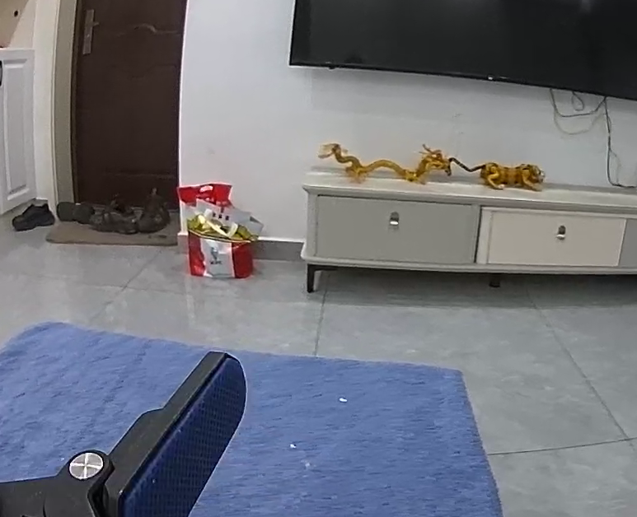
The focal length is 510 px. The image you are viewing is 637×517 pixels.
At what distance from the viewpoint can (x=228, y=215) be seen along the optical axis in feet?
6.386

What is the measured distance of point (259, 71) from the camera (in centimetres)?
193.1

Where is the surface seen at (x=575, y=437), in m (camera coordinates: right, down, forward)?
(0.599, 0.459, 1.079)

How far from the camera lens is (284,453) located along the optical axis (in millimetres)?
460

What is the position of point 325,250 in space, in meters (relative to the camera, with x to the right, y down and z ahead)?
(0.024, -0.028, 1.845)

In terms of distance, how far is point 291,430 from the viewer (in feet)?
1.608

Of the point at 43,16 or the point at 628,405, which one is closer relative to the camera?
the point at 628,405

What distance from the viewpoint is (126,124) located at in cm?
268.8

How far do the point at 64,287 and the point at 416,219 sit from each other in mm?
1419

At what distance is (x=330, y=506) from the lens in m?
0.395

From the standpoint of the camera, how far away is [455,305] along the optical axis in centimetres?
181.4

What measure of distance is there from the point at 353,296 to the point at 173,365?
1.338m

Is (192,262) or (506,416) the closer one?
(506,416)

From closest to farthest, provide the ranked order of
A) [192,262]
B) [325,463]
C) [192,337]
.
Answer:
[325,463] → [192,337] → [192,262]

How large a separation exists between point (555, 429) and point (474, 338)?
1.642 ft

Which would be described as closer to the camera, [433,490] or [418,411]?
[433,490]

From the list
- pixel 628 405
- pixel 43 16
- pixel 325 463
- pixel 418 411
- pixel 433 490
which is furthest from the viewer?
pixel 43 16

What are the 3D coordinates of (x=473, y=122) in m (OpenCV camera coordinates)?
(0.602, -0.540, 1.893)

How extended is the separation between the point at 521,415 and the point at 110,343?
1.004 meters

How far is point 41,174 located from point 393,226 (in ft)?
6.962

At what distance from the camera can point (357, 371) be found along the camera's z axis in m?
0.582

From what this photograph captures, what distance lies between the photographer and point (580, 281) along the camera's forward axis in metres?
1.993

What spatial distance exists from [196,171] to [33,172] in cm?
128.5
